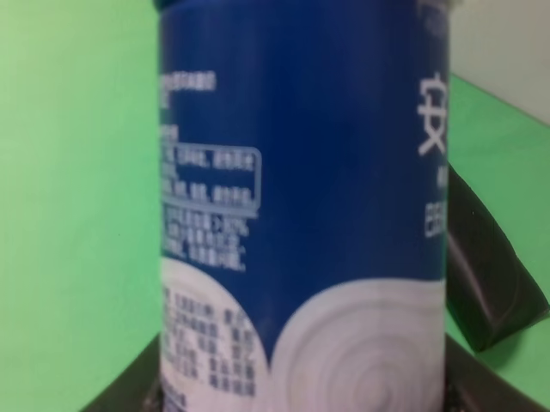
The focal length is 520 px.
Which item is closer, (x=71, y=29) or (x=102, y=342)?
(x=102, y=342)

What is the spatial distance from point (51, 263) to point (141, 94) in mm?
196

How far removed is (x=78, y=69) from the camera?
53.7cm

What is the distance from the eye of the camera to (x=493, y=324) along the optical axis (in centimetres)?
38.7

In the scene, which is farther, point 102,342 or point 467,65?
point 467,65

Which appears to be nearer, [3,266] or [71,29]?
[3,266]

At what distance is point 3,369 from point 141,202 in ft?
0.533

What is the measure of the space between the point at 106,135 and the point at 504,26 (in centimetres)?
38.2

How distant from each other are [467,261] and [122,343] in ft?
0.877

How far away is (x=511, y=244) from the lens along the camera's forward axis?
1.566 ft

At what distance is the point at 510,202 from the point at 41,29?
514 millimetres

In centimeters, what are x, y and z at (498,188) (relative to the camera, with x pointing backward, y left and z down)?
(-51.5, -21.7, -1.8)

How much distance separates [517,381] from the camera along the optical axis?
40.4 centimetres

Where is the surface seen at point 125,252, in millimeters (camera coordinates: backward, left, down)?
(-424, 122, 37)

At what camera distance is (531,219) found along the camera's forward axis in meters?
0.496

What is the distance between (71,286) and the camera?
0.404 meters

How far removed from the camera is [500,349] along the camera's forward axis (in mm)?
417

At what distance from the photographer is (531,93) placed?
0.513 metres

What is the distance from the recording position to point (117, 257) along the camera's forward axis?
16.57 inches

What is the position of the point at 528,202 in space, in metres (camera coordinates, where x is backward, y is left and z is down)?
(-0.507, -0.241, -0.003)
